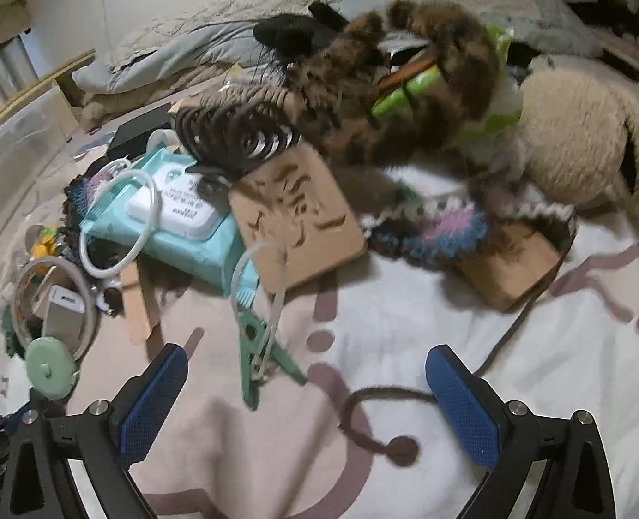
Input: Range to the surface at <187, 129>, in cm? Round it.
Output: 15 centimeters
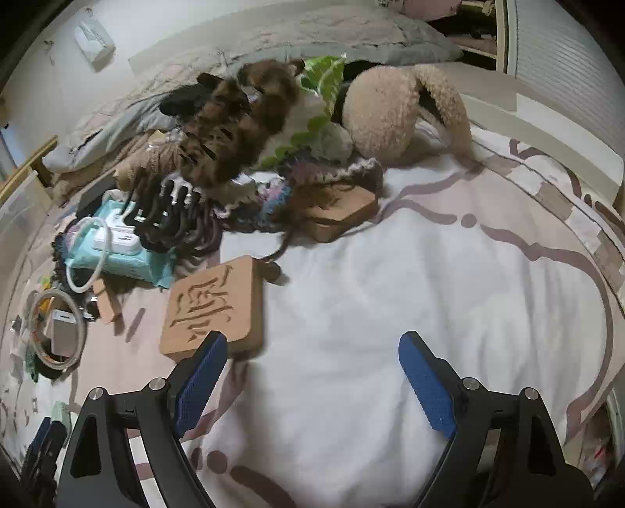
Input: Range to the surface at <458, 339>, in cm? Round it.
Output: 10 centimeters
